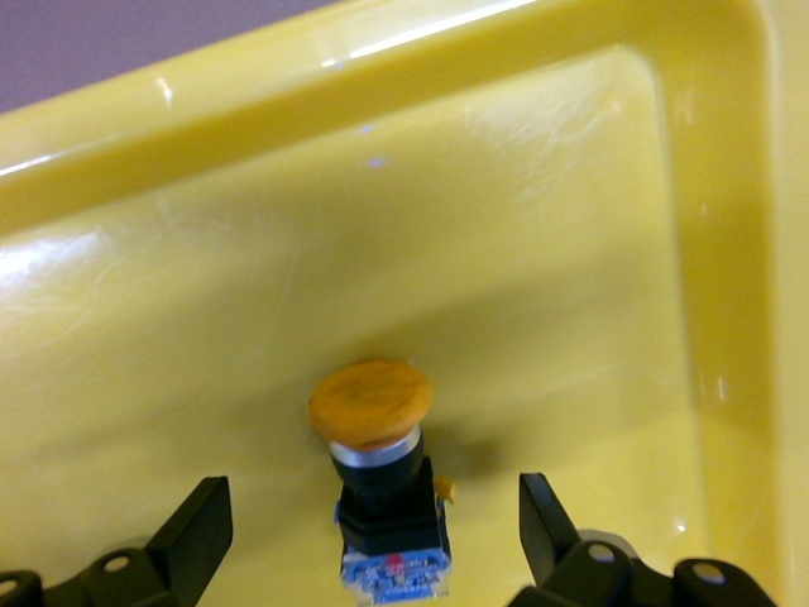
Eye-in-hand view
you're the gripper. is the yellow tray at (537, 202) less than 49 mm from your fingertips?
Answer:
Nope
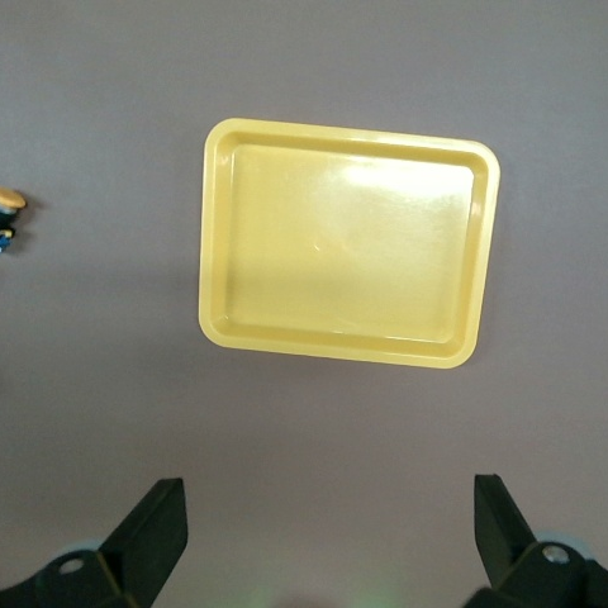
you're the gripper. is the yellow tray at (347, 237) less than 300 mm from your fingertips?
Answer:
Nope
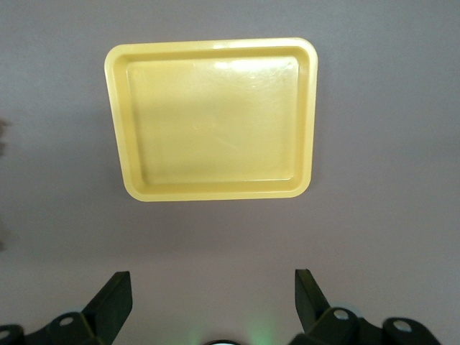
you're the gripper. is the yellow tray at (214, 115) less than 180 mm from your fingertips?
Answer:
Nope
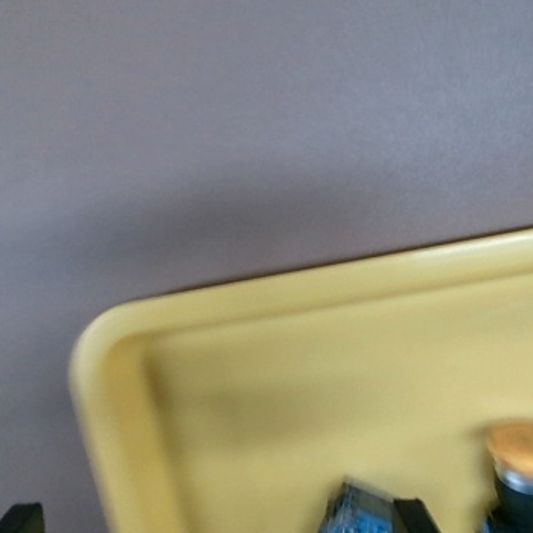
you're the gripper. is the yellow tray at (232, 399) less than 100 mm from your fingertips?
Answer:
Nope
